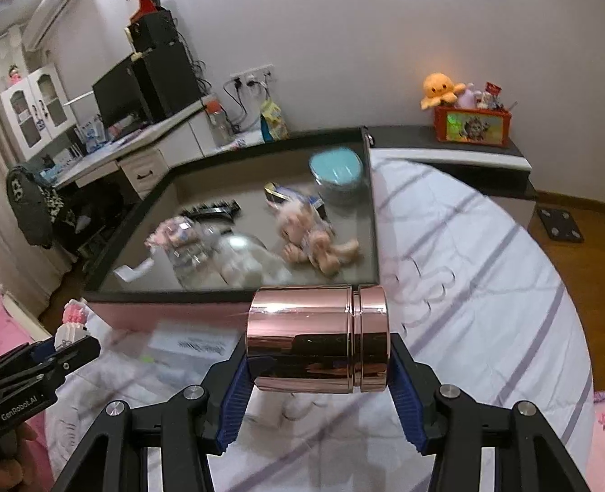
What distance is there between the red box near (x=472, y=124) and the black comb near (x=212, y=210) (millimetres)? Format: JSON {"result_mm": 1074}
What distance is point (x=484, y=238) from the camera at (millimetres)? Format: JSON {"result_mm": 209}
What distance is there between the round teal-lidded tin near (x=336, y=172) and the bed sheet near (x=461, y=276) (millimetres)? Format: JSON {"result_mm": 157}
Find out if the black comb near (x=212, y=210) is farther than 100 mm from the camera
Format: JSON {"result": true}
